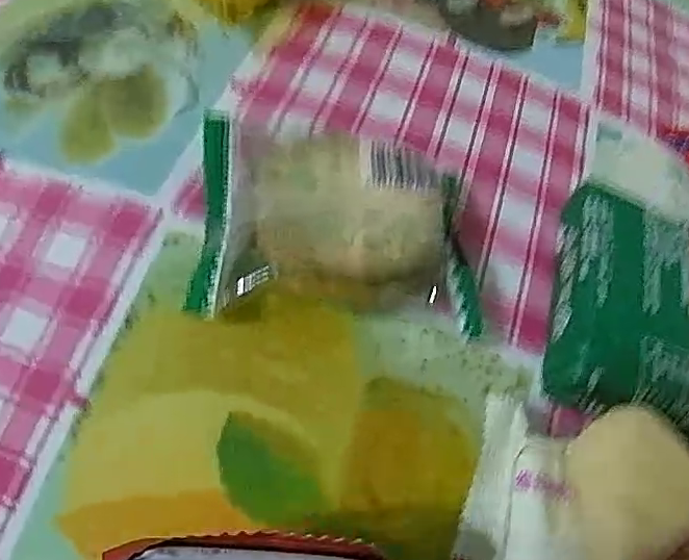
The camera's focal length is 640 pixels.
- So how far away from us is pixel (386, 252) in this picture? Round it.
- Around 0.16 metres.
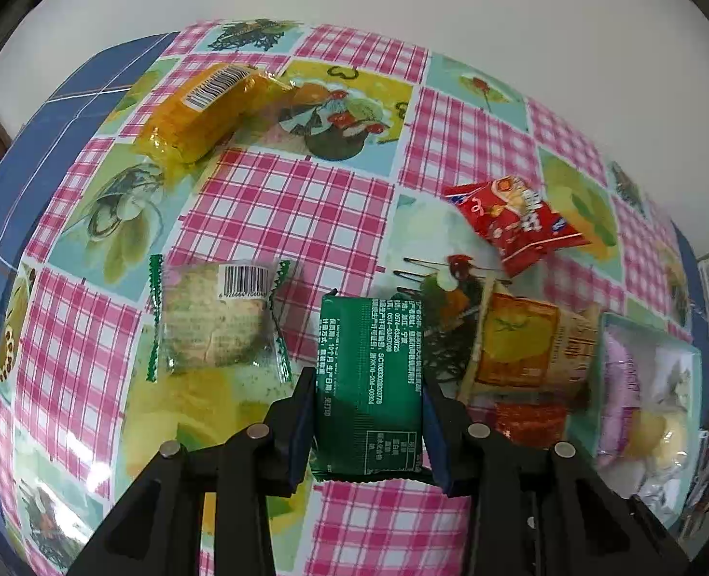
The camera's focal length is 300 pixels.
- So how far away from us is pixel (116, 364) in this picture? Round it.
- Around 0.12 metres.
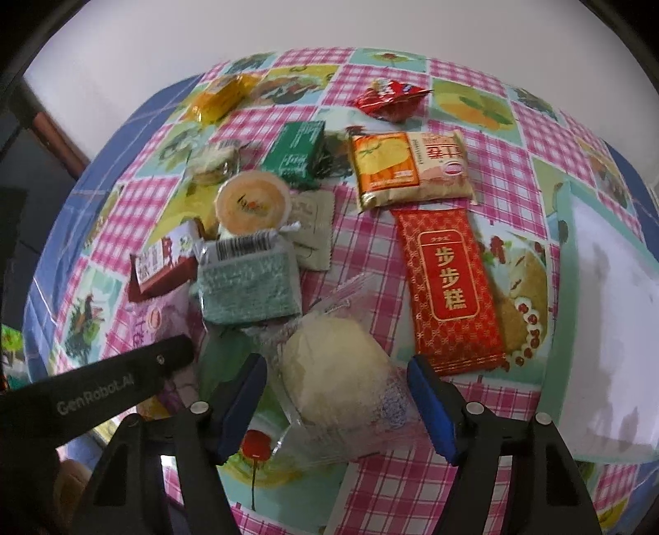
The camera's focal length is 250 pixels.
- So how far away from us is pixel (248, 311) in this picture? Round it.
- Around 0.14 metres.
